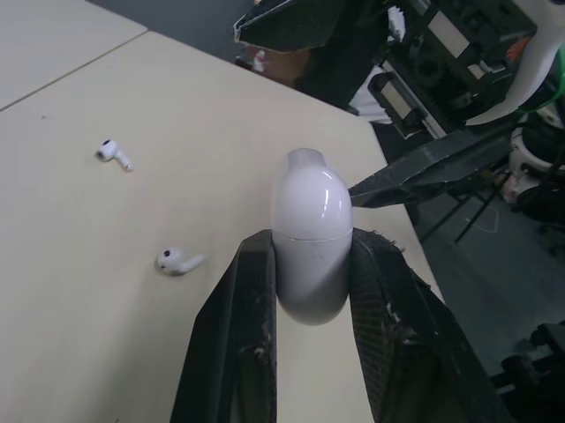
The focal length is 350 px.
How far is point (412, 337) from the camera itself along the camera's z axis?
0.059 m

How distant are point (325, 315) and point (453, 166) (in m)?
0.076

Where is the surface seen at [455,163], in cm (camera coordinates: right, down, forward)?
(6.2, -1.7, 12.4)

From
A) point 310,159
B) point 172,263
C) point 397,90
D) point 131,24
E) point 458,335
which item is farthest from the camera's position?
point 131,24

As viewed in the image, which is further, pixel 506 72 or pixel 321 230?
pixel 506 72

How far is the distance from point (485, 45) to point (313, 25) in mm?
59

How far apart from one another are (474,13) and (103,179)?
24.5 cm

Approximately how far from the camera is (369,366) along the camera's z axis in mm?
72

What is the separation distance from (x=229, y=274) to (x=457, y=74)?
0.113 meters

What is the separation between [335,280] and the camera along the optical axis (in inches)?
3.24

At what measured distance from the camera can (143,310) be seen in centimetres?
18.9

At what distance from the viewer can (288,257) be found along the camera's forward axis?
0.272 feet

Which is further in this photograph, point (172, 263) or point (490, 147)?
point (172, 263)

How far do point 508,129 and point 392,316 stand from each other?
0.107 m

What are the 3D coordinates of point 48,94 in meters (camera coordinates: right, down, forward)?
(-0.210, -0.104, 0.305)

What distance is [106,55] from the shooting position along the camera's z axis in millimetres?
407

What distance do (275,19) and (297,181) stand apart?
61 millimetres

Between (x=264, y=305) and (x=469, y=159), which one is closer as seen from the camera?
(x=264, y=305)

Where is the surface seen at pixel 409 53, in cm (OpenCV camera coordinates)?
(5.1, -6.4, 14.0)

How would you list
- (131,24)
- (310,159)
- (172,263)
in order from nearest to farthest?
(310,159) < (172,263) < (131,24)

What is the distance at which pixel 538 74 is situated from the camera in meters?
0.117

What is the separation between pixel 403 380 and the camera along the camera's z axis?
2.40 inches

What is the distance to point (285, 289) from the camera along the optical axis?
86 mm
